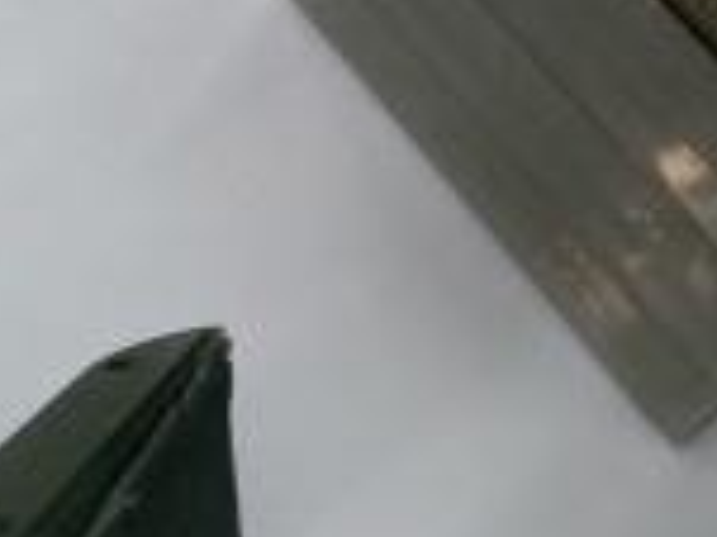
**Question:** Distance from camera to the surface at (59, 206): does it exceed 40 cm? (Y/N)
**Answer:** N

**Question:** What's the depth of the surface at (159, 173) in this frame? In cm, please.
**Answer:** 22.0 cm

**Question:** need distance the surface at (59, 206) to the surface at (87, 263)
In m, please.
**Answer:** 0.014 m

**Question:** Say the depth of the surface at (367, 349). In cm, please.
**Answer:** 20.4 cm

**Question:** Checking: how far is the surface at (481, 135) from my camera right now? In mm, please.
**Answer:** 183 mm

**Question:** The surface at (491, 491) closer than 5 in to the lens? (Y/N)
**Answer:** N

